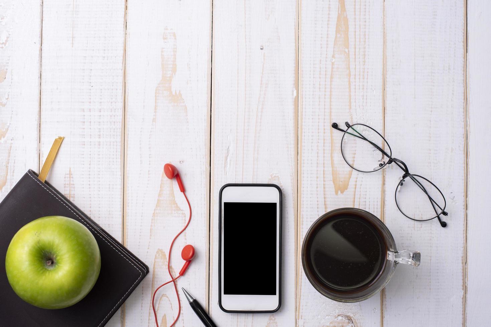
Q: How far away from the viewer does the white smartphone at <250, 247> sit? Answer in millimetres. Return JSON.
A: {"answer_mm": 412}
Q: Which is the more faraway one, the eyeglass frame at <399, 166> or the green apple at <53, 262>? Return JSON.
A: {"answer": "eyeglass frame"}
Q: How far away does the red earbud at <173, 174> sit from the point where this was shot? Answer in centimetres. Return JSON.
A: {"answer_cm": 41.3}
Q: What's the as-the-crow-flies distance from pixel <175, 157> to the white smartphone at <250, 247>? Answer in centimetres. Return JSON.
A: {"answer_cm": 11.6}
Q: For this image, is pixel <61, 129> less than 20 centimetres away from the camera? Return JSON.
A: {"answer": false}
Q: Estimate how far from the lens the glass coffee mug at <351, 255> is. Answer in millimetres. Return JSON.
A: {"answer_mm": 382}
